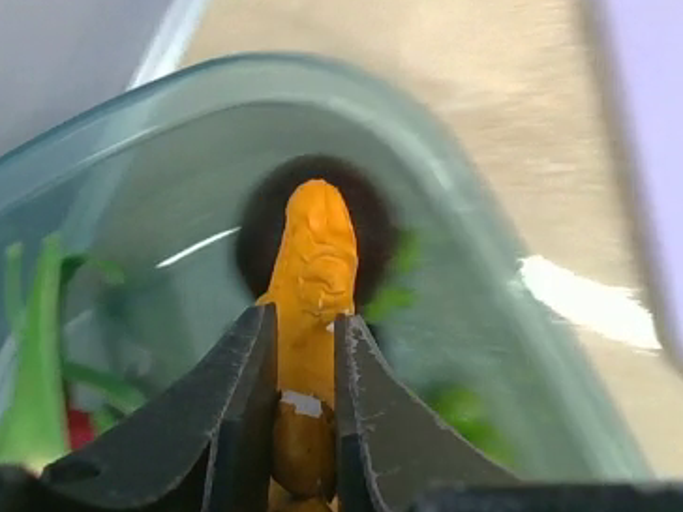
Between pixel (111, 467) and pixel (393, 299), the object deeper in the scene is pixel (393, 299).
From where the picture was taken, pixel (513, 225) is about 0.310m away.
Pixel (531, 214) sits 0.310m from the camera.
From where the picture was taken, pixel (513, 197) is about 0.311m away.
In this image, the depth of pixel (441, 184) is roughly 0.238m.
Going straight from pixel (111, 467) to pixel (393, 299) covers 0.232m.
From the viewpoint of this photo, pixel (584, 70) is 0.310m away.
